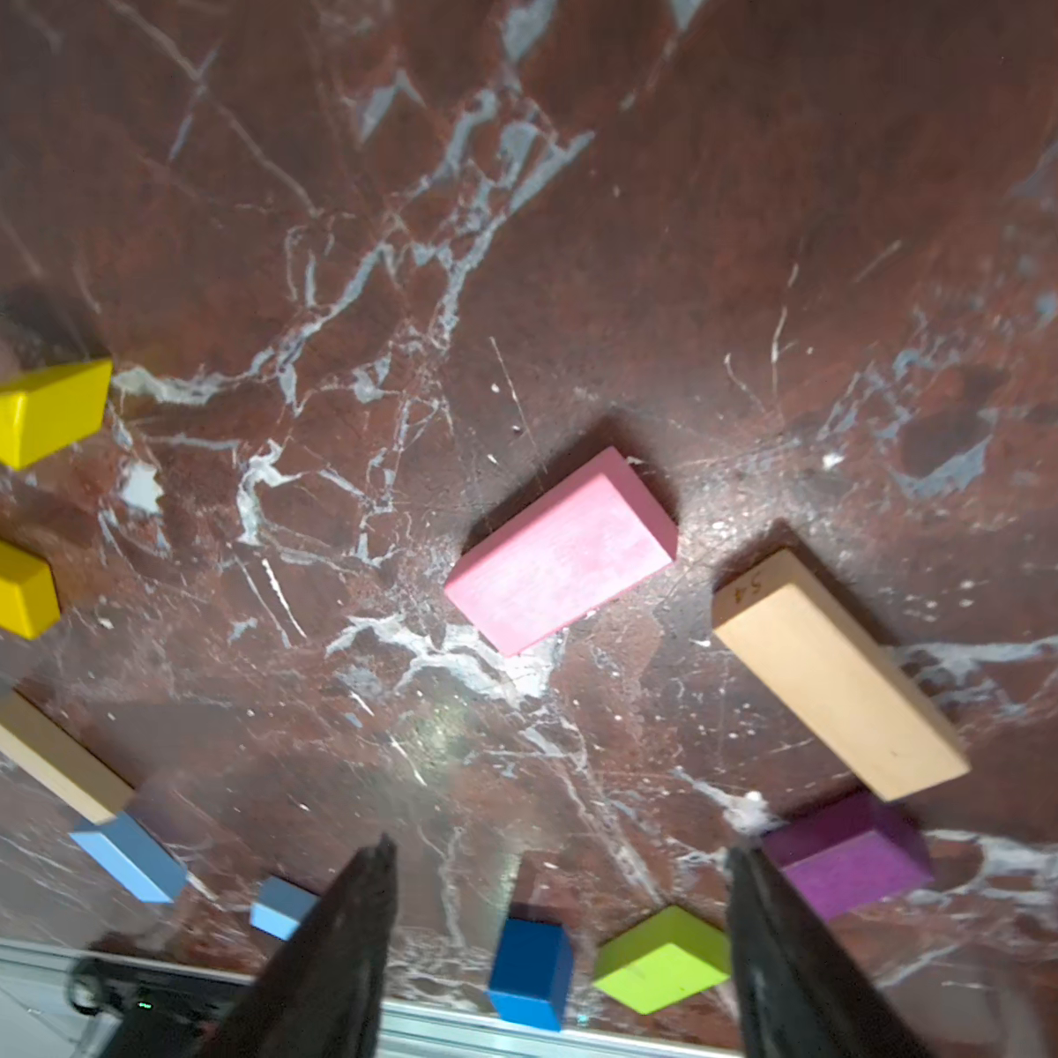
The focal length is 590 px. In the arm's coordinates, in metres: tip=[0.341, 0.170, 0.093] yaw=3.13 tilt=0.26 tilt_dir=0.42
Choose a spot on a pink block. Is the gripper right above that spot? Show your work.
Pink block: pixel (595, 534)
Spot straight below the gripper: (631, 579)
Error right in the image ≈ -0.010 m
Error up in the image ≈ 0.012 m
Image right, in the arm's axes = (cos(yaw), sin(yaw)) = (cos(3.13), sin(3.13)) = (-1.000, 0.012)
Image up, in the arm's axes = (-sin(yaw), cos(yaw)) = (-0.012, -1.000)
Move = error right × image right + error up × image up = -0.010 × (-1.000, 0.012) + 0.012 × (-0.012, -1.000) = (0.010, -0.012) m
Goal = tip + move = (0.341, 0.170) + (0.010, -0.012) = (0.351, 0.158) m
Distance to move = √(0.010² + (-0.012)²) = 0.016 m
Lined up (within 0.02 m)? 0.016 < 0.02, so yes
